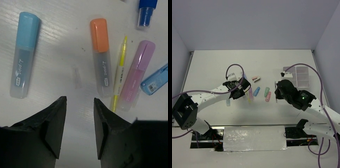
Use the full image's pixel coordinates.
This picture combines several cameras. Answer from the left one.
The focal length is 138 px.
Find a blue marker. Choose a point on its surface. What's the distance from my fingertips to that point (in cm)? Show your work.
Where the fingertips would meet: pixel (79, 100), depth ≈ 14.9 cm
Blue marker: pixel (24, 54), depth ≈ 18.2 cm
Ahead = object depth − fingertip depth = 18.2 − 14.9 = 3.3 cm
Right of the fingertips ≈ -7.4 cm
Down from the fingertips ≈ -5.8 cm
Total distance = √(ahead² + right² + down²) = √(3.3² + (-7.4)² + (-5.8)²) = 10.0 cm
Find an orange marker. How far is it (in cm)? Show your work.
Pixel: (101, 56)
Edge pixels: (97, 18), (105, 97)
Span in pixels = √((105 − 97)² + (97 − 18)²) = 79 px
Physical span ≈ 12.0 cm
Depth = focal length × physical span ÷ span in pixels = 138 × 12.0 ÷ 79 = 21.0 cm
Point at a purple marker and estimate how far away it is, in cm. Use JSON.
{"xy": [137, 73], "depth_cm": 21.3}
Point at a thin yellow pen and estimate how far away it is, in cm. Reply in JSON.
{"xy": [119, 70], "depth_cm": 21.6}
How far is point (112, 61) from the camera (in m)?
0.22
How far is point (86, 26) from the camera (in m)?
0.20
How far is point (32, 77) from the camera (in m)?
0.21
